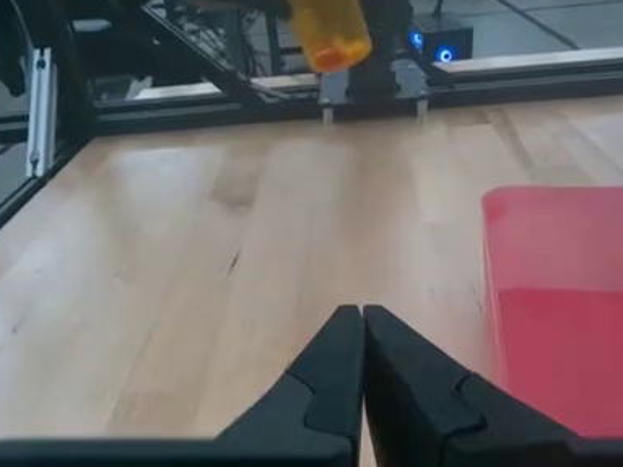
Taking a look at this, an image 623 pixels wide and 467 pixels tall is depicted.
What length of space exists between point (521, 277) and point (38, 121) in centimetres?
50.4

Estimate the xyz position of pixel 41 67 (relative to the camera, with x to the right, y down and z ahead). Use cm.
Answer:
(-29.4, -18.1, 57.1)

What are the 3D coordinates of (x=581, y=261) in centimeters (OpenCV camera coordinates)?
(16.1, 1.6, 30.8)

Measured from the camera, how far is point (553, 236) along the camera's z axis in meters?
0.304

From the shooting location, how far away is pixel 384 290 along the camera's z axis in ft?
1.115

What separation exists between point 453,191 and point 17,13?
50.2cm

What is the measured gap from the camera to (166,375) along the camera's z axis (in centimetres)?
29.5

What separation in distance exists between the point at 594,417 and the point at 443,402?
22.2 cm

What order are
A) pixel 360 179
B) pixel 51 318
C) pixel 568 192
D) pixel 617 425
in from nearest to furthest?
pixel 617 425 < pixel 568 192 < pixel 51 318 < pixel 360 179

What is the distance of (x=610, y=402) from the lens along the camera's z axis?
0.248 m

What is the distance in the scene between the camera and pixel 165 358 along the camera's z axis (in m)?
0.306

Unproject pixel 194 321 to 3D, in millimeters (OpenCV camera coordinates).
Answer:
(-74, 56, 333)

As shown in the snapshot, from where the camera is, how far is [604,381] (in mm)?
259

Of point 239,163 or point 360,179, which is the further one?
point 239,163

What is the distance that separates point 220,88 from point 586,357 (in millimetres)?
477

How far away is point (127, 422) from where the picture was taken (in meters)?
0.269

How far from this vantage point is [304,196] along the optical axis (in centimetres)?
45.7

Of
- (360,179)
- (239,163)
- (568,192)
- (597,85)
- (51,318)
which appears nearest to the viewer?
(568,192)

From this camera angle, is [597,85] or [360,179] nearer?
[360,179]

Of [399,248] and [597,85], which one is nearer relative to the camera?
[399,248]

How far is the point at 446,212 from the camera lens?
41.3 cm

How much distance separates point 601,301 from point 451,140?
0.253m

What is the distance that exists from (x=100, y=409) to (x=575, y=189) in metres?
0.286
